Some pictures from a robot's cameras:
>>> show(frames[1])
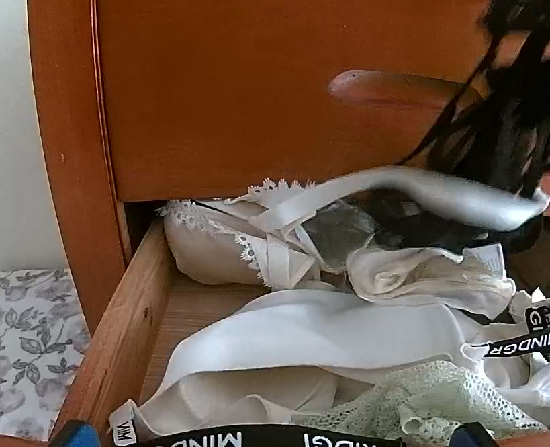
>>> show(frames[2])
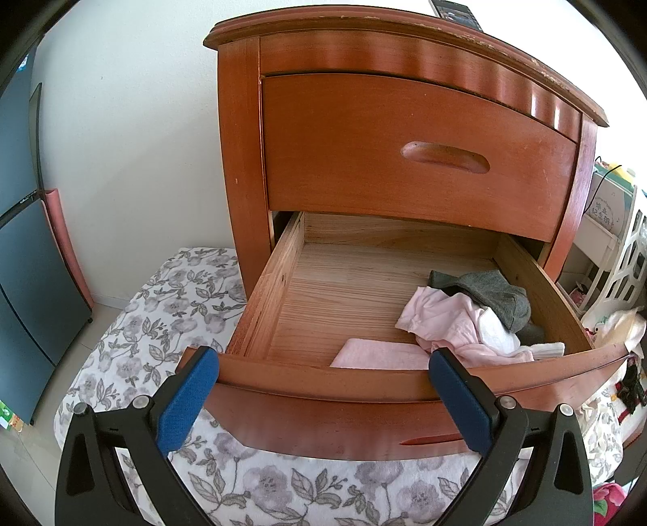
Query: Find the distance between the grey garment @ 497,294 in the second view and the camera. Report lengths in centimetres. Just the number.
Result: 21.2
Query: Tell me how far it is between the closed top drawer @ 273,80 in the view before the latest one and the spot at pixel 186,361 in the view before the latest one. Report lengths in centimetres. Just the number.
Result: 16.5
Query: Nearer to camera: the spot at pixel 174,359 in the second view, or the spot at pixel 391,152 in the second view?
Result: spot at pixel 391,152 in the second view
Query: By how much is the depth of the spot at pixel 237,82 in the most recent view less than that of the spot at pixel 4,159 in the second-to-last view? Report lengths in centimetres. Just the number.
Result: 46.1
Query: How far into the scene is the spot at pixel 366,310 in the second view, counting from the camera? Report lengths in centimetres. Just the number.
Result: 28.4
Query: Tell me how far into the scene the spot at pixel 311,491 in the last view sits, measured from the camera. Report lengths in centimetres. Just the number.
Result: 23.9
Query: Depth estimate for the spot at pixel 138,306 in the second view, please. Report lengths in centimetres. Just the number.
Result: 50.6
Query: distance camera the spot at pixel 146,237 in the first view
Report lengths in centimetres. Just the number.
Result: 29.7
